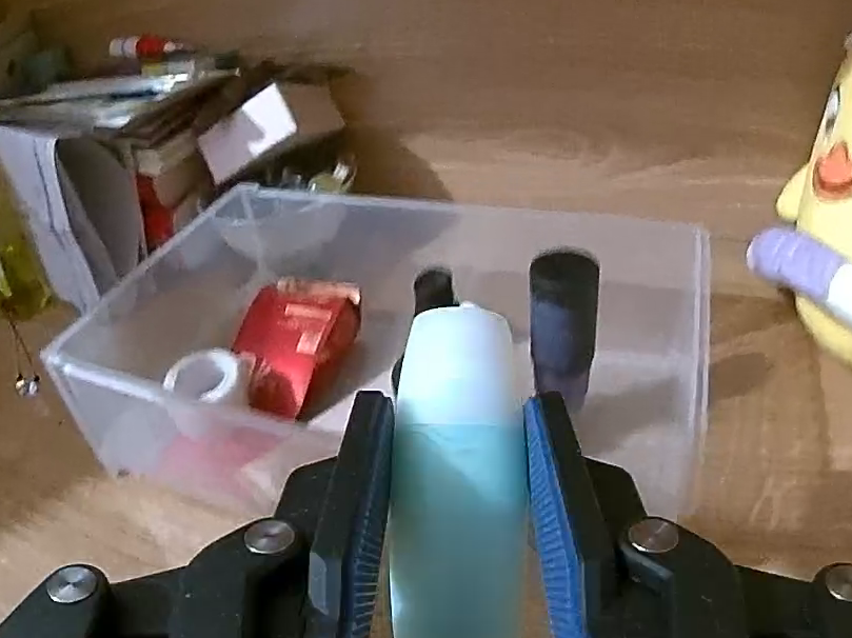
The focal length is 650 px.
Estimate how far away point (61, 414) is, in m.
0.319
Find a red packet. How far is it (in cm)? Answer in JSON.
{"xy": [299, 339], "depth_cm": 32.2}
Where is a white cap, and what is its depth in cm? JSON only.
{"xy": [458, 370], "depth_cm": 11.8}
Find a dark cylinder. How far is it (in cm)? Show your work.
Position in the image: (561, 317)
Edge pixels: (529, 330), (596, 330)
Apparent size = 596 - 529 = 67 px
Physical size: about 2.5 cm
Depth = focal length * physical size / apparent size = 650 * 2.5 / 67 = 24.3 cm
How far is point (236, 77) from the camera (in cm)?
38.8
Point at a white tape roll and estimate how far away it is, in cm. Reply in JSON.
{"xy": [211, 376], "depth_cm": 29.5}
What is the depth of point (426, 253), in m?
0.340
